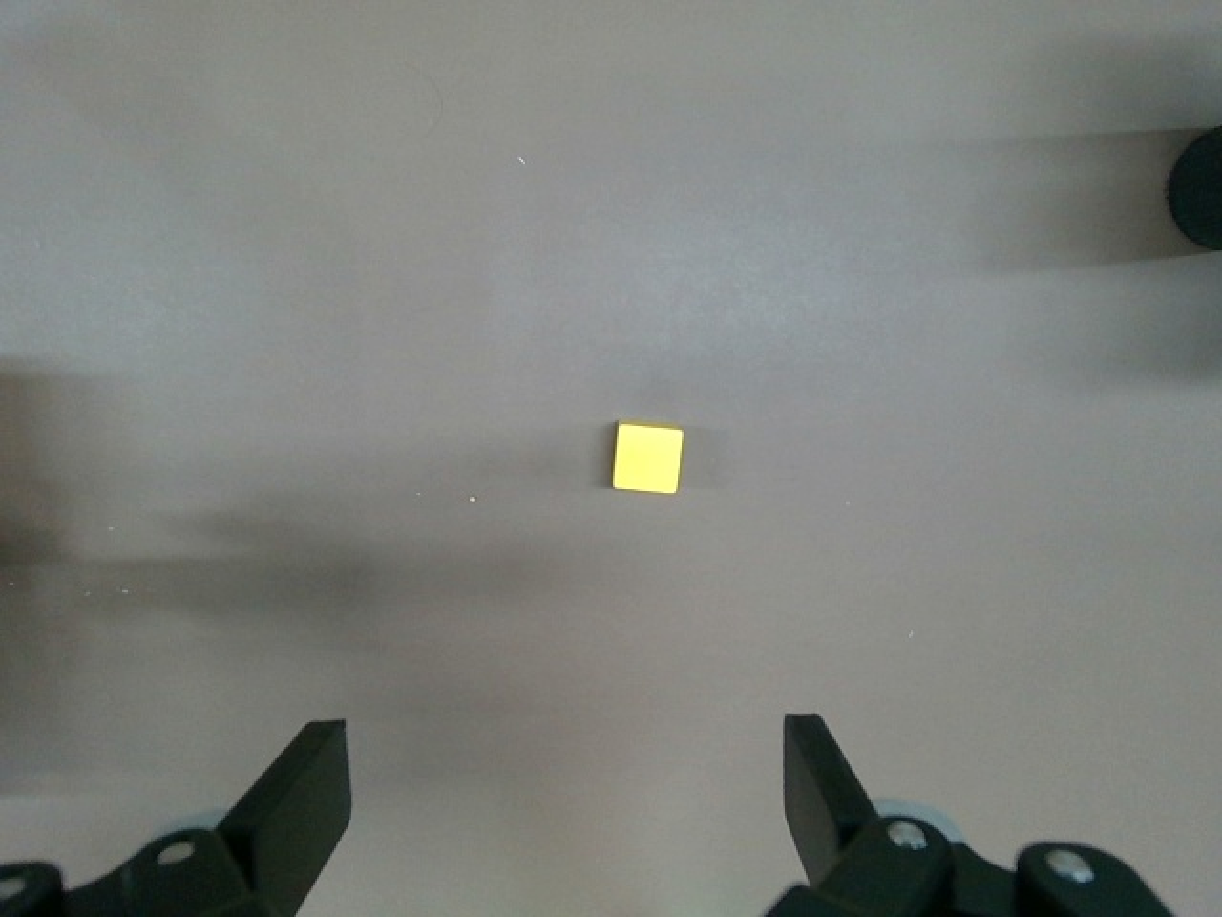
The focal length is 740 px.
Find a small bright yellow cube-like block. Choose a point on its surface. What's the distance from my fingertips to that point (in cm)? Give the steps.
Where the fingertips would meet: at (567, 730), depth ≈ 16.4 cm
Small bright yellow cube-like block: at (646, 447), depth ≈ 56.3 cm
Ahead = object depth − fingertip depth = 56.3 − 16.4 = 39.9 cm
Right of the fingertips ≈ 3.4 cm
Down from the fingertips ≈ -7.0 cm
Straight-line distance = √(ahead² + right² + down²) = √(39.9² + 3.4² + (-7.0)²) = 40.7 cm
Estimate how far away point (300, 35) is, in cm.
56.6
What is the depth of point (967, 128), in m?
0.569
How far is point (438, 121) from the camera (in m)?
0.574
